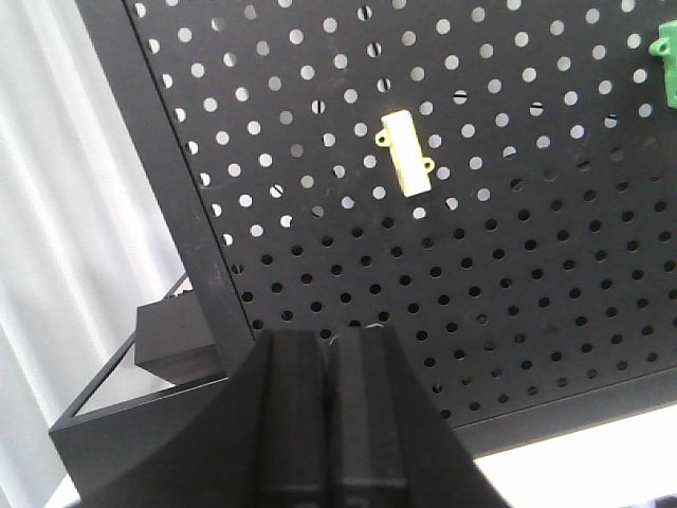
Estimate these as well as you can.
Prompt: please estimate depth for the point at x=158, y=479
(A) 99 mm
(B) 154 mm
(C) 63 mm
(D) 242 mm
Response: (C) 63 mm

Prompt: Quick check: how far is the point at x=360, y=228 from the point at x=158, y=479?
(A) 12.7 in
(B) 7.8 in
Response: (B) 7.8 in

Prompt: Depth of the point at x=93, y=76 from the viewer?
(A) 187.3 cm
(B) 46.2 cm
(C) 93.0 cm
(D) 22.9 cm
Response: (C) 93.0 cm

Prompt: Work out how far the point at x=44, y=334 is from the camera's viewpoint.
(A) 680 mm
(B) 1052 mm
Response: (B) 1052 mm

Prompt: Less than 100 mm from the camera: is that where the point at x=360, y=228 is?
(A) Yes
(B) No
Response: (B) No

